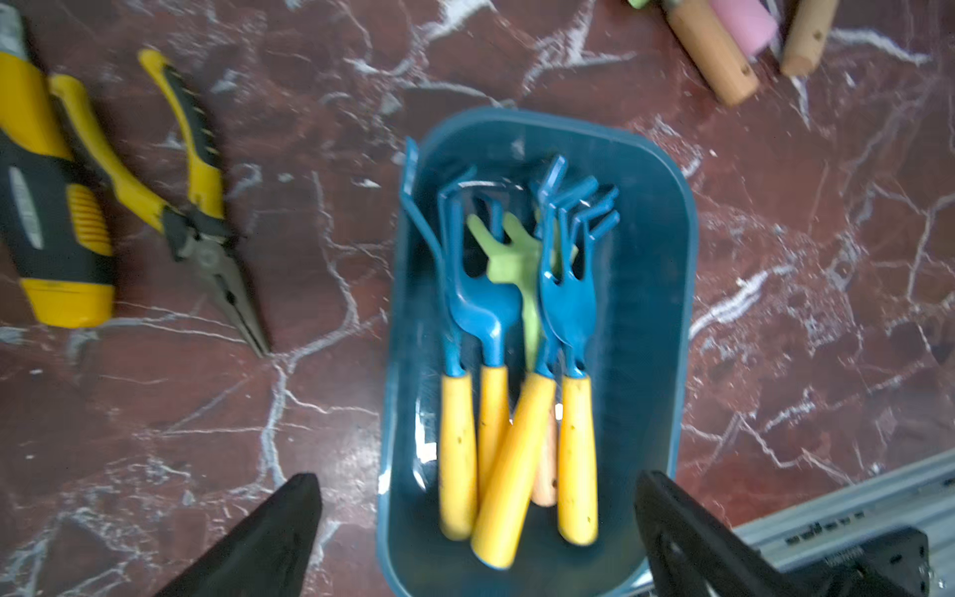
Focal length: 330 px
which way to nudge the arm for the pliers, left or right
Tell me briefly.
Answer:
Easy: left.
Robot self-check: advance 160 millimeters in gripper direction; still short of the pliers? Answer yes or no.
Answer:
No
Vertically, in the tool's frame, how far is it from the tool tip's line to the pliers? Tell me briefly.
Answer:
31 millimeters up.
